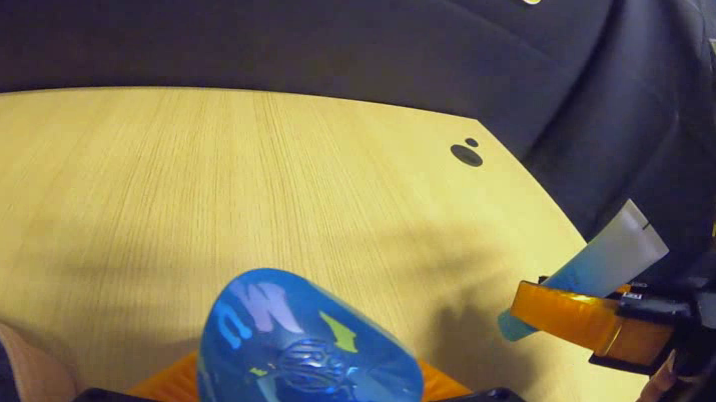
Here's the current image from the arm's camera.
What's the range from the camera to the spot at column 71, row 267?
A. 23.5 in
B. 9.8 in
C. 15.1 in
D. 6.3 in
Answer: D.
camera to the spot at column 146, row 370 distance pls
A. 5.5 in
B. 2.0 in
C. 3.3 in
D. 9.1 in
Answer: A.
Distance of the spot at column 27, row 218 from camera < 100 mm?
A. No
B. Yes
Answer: A.
